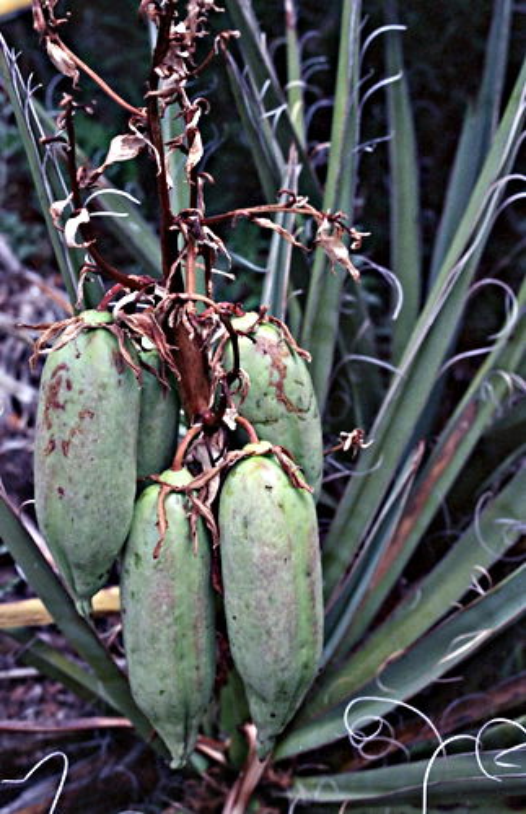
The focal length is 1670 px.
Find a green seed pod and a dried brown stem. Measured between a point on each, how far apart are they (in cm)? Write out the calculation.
Green seed pod: pixel (272, 588), depth ≈ 73.9 cm
Dried brown stem: pixel (98, 80), depth ≈ 76.1 cm
Gap in the image plane ≈ 24.2 cm
Depth gap = 76.1 - 73.9 = 2.2 cm
Total distance = √(gap in the image plane² + depth gap²) = √(24.2² + 2.2²) = 24.3 cm
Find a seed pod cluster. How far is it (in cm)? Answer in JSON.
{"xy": [168, 526], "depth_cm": 73.6}
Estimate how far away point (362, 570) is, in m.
0.971
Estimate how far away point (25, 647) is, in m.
0.935
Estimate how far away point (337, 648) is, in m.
0.981
